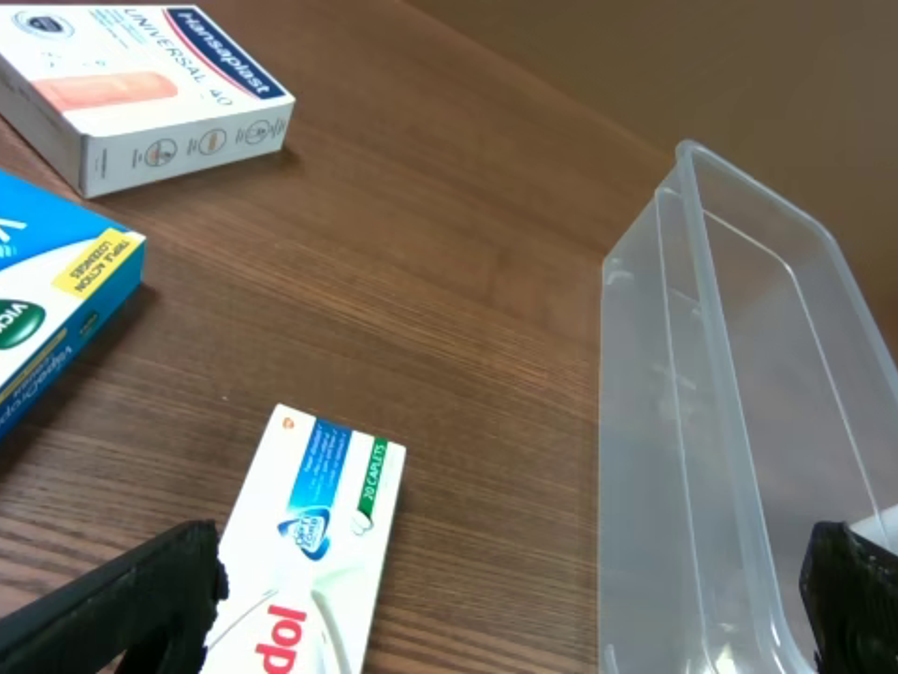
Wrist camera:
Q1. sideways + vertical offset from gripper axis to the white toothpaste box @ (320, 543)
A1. 6.2 cm left; 7.3 cm down

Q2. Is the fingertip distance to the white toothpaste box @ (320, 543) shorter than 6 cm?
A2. No

